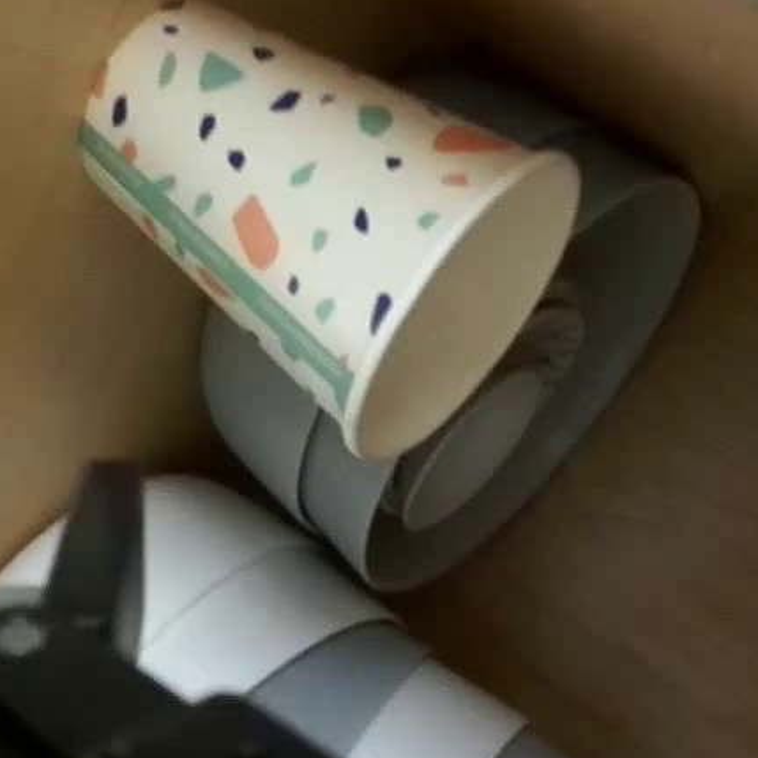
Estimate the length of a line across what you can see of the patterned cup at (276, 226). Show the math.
Actual size: about 12.6 cm
Opposite edges: (80, 145), (519, 328)
Apparent size = sqrt((519 - 80)^2 + (328 - 145)^2) = 476 px
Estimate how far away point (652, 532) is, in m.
0.52
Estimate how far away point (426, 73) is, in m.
0.45
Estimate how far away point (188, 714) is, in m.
0.10
